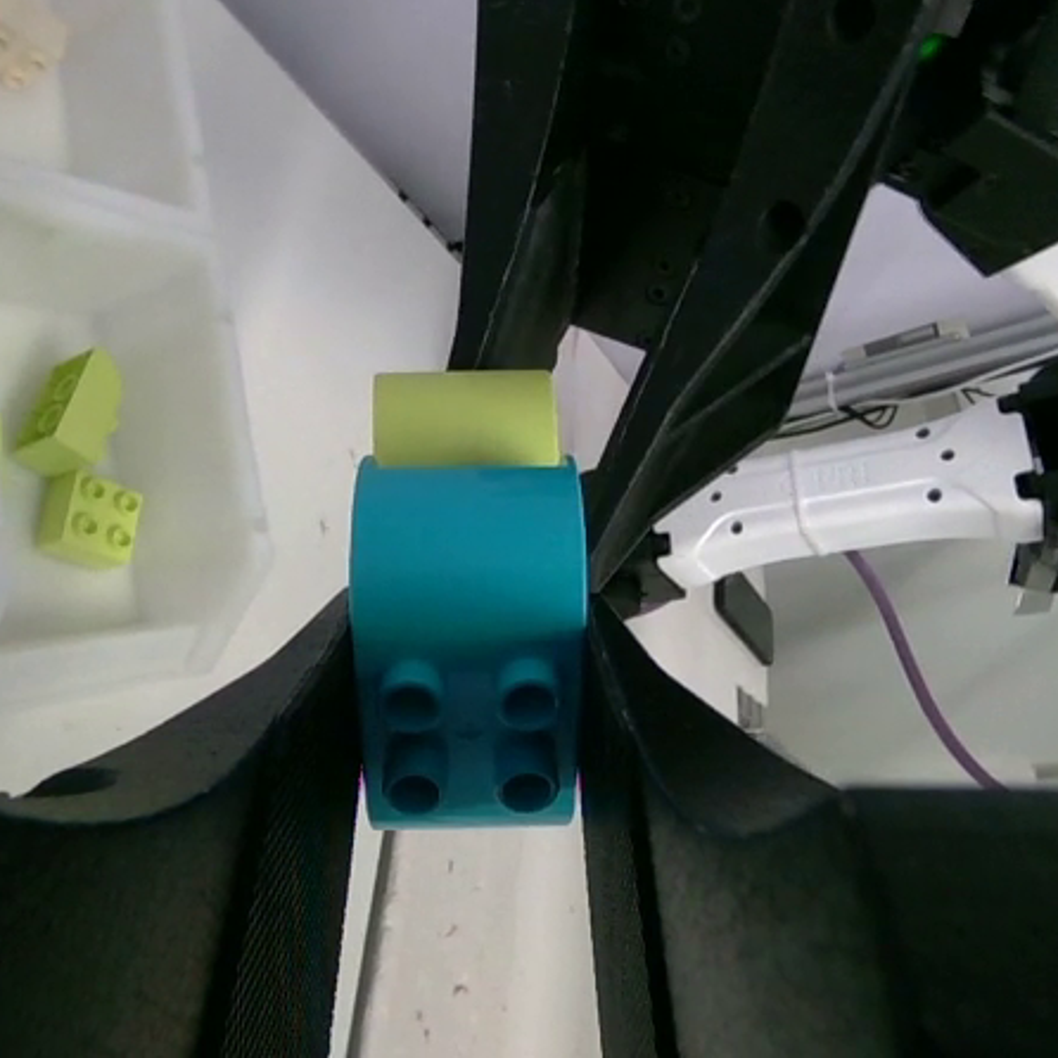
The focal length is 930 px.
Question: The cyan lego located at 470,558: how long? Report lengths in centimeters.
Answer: 5.1

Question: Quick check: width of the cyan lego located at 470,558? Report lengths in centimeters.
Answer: 3.0

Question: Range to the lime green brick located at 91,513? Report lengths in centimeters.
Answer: 37.5

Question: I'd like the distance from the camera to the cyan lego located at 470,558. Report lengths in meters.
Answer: 0.120

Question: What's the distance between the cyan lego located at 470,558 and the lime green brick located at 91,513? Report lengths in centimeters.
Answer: 30.4

